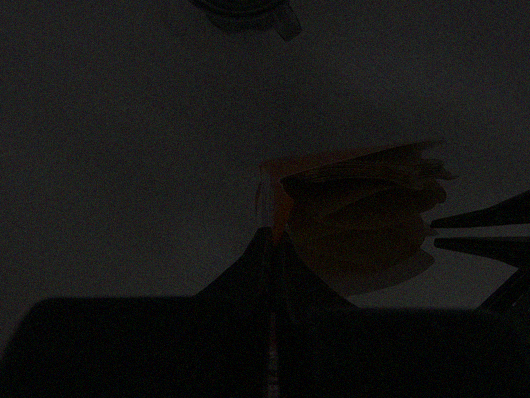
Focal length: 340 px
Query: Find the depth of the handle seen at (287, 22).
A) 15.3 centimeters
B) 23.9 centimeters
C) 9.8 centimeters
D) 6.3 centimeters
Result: B
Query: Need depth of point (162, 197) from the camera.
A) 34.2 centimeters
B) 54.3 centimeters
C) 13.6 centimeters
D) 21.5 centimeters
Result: A
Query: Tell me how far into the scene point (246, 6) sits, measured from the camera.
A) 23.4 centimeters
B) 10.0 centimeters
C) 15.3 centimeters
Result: A
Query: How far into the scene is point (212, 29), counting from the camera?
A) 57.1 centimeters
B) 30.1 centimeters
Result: B
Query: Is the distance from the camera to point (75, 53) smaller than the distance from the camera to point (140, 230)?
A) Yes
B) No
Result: A
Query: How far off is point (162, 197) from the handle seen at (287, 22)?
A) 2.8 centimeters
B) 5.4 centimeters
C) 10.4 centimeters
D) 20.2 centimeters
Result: D
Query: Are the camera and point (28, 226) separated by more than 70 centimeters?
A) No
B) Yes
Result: A
